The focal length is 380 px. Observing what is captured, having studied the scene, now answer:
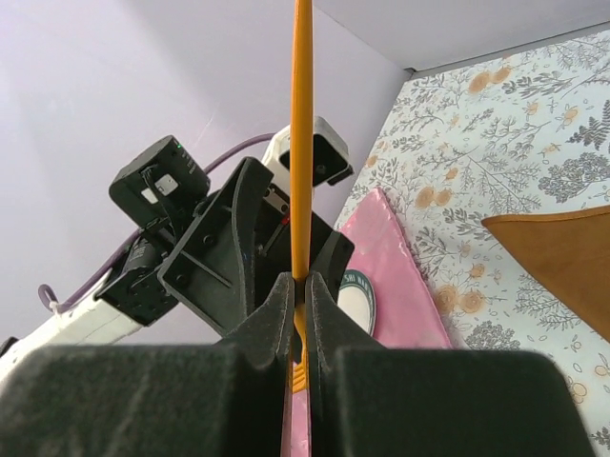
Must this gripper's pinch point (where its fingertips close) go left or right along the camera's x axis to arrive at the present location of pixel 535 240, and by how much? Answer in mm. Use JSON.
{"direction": "right", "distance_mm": 246}

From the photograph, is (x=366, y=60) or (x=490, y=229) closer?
(x=490, y=229)

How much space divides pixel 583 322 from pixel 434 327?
15.2cm

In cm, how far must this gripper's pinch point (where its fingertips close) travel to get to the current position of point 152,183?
18.9

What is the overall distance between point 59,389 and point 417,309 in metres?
0.489

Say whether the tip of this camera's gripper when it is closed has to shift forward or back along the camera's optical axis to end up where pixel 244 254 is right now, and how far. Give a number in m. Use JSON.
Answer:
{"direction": "forward", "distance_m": 0.067}

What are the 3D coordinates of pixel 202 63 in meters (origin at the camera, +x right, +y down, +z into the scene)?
(-0.195, -0.322, 0.706)

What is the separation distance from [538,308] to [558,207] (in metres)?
0.113

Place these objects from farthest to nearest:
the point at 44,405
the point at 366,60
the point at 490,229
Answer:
the point at 366,60 > the point at 490,229 > the point at 44,405

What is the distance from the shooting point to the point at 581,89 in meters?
0.429

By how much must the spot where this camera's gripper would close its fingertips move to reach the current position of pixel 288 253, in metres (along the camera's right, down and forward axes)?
(-0.011, -0.004, 0.128)

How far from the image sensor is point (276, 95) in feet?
2.493

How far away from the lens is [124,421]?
3.0 centimetres

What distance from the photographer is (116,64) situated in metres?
0.643

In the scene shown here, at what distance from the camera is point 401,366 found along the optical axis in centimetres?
3.3

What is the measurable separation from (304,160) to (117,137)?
653 millimetres

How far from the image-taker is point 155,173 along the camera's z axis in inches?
11.28

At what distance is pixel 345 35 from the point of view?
0.780 m

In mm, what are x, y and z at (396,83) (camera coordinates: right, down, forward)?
(203, -336, 836)

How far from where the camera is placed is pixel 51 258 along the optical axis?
0.624 meters

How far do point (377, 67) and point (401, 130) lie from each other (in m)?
0.184

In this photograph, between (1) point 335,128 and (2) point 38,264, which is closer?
(2) point 38,264

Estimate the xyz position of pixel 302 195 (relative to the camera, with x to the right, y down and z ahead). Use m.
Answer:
(-0.001, -0.012, 0.123)

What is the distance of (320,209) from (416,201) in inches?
10.71

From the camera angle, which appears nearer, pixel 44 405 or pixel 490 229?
pixel 44 405

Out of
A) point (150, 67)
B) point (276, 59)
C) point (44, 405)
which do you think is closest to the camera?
point (44, 405)

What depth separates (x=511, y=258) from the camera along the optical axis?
0.422m
